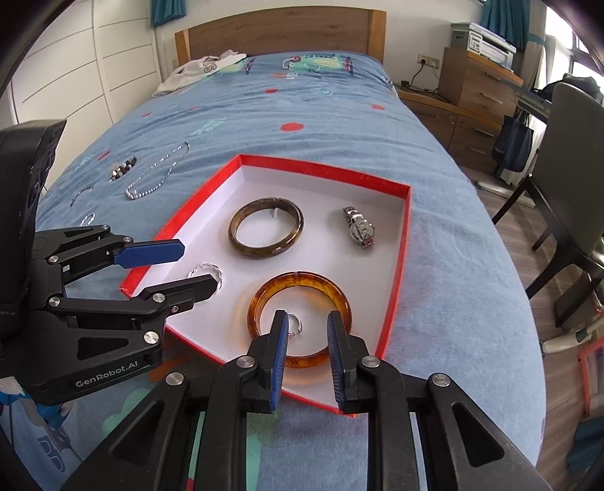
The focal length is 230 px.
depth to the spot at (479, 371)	130 mm
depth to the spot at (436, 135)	1186 mm
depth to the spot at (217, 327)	168 mm
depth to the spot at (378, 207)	230 mm
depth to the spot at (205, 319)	172 mm
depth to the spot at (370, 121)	430 mm
